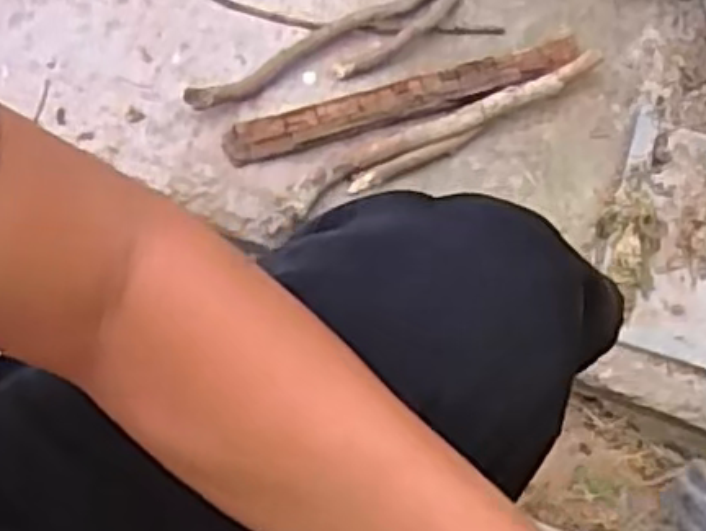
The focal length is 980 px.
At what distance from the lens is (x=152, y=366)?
1.128 feet

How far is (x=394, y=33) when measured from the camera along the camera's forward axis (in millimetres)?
964

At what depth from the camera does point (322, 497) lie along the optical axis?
33.5cm

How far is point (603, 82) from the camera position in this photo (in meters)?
0.95

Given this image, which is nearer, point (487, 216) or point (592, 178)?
point (487, 216)

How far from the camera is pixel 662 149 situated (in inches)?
35.98

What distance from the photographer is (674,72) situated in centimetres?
95.5

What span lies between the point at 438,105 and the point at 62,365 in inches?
24.21

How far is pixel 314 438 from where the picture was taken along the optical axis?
333mm

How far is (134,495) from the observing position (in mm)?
414

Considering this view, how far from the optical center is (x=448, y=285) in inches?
15.26

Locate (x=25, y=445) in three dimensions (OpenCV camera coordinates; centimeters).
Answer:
(-13.2, 7.2, 42.0)

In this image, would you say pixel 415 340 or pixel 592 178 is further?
pixel 592 178

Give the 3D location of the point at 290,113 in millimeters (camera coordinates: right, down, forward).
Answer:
(-58, -144, 921)

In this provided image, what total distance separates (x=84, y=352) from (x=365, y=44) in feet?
2.16

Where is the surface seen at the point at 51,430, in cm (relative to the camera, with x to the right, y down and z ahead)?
(-12.2, 6.6, 41.9)

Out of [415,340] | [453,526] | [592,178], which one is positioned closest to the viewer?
[453,526]

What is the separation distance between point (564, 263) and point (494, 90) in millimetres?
526

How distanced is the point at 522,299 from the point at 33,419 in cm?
20.6

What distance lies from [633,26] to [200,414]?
2.578 ft

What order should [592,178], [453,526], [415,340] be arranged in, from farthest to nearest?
[592,178]
[415,340]
[453,526]

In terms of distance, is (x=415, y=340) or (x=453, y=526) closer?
(x=453, y=526)

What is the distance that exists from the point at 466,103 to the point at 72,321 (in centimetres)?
63.5
